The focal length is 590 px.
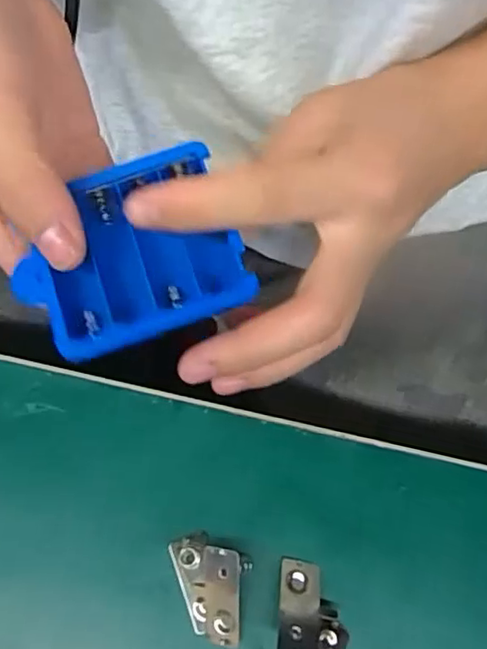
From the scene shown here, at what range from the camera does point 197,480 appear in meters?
0.197

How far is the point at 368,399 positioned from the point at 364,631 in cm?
13.7

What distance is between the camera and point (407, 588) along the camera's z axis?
186mm

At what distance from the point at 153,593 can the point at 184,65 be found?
0.264 metres

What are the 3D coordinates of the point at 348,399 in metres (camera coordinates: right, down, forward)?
(0.055, 0.039, 0.307)

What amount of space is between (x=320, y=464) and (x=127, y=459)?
0.066 m

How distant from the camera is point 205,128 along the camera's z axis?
1.126ft

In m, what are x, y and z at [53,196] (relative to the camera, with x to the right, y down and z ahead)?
(-0.062, -0.042, 0.195)

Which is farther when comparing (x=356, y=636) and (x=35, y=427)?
(x=35, y=427)

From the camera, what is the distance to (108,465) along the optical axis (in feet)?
0.656

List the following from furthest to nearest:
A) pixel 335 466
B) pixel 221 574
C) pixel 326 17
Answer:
1. pixel 326 17
2. pixel 335 466
3. pixel 221 574

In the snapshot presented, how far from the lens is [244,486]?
195 mm

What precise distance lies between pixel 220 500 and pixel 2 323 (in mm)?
198

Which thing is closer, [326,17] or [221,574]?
[221,574]

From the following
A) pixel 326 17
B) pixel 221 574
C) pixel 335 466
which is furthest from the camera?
pixel 326 17

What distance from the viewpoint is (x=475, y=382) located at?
322mm

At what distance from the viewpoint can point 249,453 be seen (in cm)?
19.9

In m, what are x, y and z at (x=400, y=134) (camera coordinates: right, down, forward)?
(0.054, -0.065, 0.207)

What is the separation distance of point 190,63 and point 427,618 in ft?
0.934

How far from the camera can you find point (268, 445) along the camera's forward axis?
200 mm

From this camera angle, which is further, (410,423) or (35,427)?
(410,423)

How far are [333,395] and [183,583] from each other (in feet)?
0.496

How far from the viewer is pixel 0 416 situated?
0.204 m
